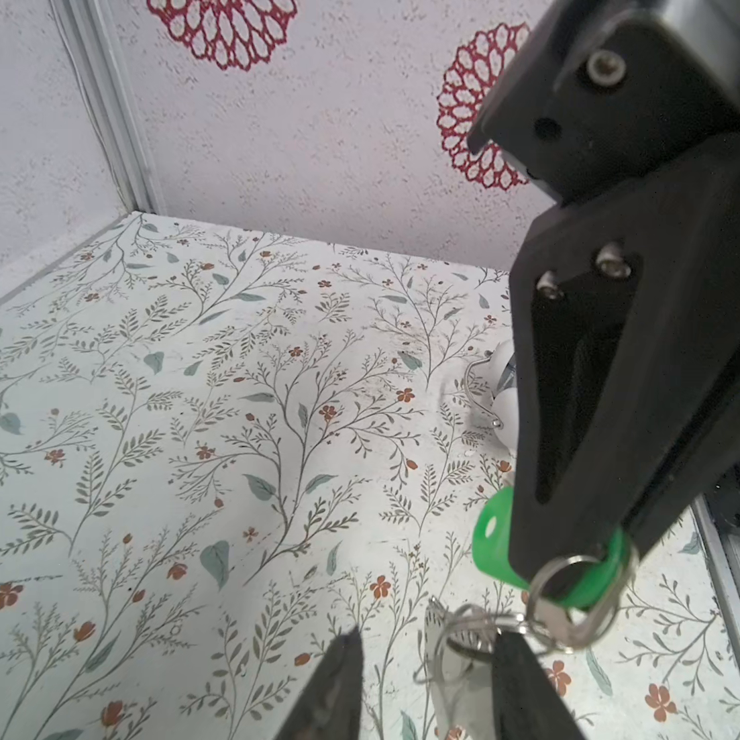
**Question:** Left or right: which way must the jaws travel to line up with the key at pixel (596,579)?
1. right
2. left
**Answer:** 1. right

**Question:** Compute the up-down displacement of the key at pixel (596,579) from the gripper's pointing axis in the gripper's frame.
1. down: 2.2 centimetres
2. up: 2.2 centimetres
**Answer:** 2. up: 2.2 centimetres

